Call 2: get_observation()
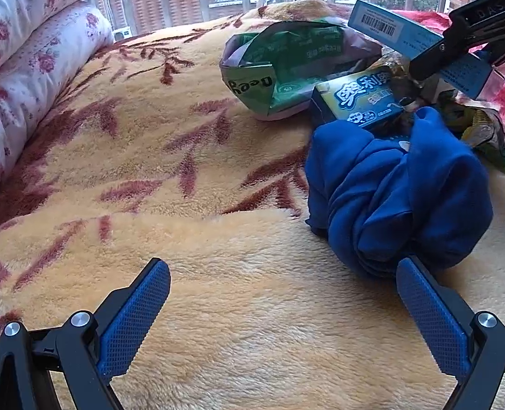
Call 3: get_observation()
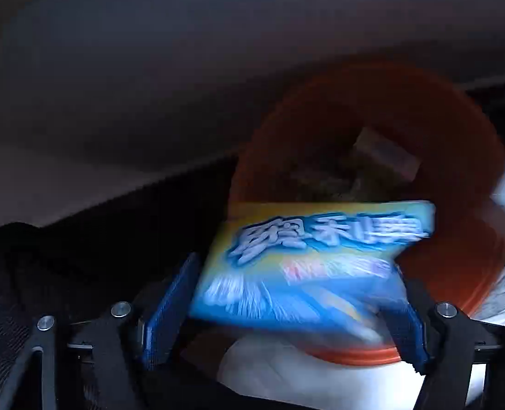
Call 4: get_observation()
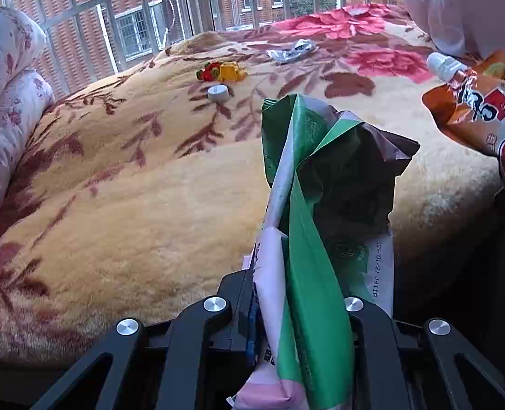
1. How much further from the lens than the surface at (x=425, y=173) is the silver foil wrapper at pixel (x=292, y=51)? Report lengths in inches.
about 11 in
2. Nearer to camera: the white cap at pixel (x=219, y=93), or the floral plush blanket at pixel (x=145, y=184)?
the floral plush blanket
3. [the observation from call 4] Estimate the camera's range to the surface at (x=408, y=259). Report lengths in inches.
about 8 in
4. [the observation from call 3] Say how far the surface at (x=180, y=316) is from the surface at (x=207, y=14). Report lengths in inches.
about 5 in
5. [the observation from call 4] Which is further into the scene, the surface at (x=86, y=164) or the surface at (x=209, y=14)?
the surface at (x=209, y=14)
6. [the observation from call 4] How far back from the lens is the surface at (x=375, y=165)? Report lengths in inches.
about 5 in
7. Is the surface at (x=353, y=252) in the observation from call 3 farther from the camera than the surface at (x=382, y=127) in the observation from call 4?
no
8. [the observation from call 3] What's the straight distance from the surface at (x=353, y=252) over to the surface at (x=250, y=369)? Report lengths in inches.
about 7 in
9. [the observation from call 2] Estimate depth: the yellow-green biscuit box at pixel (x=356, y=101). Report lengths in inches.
about 8 in
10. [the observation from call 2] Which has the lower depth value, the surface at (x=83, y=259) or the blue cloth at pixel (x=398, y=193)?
the blue cloth at pixel (x=398, y=193)
